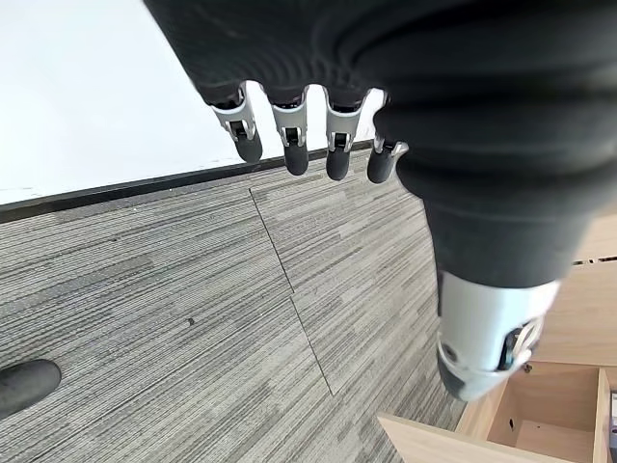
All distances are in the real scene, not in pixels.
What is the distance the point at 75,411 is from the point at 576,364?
1.664 metres

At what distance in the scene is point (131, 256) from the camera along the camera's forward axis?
56.1 centimetres

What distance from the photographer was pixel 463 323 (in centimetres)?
8.0

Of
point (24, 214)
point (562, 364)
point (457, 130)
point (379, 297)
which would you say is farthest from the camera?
point (562, 364)

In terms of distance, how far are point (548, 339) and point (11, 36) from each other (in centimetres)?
174.3

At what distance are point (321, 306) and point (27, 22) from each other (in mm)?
731

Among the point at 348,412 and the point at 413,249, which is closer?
the point at 348,412

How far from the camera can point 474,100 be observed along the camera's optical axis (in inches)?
1.97

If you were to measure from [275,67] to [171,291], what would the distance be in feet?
1.966

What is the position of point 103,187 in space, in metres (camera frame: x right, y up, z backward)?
(-0.371, 0.107, -0.531)

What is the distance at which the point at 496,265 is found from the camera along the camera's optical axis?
65 millimetres

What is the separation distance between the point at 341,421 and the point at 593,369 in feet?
3.690

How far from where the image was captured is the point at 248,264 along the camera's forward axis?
710 millimetres

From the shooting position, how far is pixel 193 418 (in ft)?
1.897

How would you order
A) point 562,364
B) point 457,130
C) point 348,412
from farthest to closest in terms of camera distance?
point 562,364 > point 348,412 > point 457,130

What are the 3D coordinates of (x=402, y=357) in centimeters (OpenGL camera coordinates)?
(29.5, -36.8, -102.4)

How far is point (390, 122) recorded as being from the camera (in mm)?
65

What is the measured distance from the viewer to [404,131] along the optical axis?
0.204ft

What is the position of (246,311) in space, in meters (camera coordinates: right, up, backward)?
(-0.157, -0.142, -0.687)

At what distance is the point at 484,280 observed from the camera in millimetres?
69

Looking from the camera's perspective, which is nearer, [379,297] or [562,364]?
[379,297]

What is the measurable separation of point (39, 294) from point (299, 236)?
0.534 metres

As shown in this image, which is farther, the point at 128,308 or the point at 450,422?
the point at 450,422
